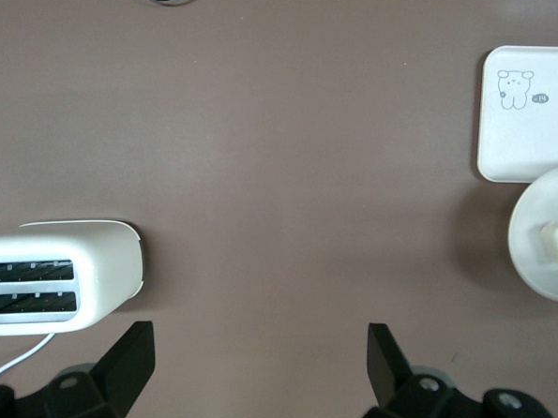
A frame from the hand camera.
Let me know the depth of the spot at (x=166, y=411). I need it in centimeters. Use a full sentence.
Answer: The distance between the lens and the spot at (x=166, y=411) is 64.5 cm.
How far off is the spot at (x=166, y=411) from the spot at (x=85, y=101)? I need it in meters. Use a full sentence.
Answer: Going straight from the spot at (x=85, y=101) to the spot at (x=166, y=411) covers 0.554 m.
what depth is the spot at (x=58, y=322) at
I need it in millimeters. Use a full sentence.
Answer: From where the picture was taken, the spot at (x=58, y=322) is about 473 mm away.
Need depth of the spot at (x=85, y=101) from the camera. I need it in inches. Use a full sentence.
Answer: The estimated depth of the spot at (x=85, y=101) from the camera is 23.6 in.
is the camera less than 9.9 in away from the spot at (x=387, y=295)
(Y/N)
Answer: N.
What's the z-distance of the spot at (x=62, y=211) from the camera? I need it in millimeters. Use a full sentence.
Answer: Along the camera's viewing axis, the spot at (x=62, y=211) is 616 mm out.
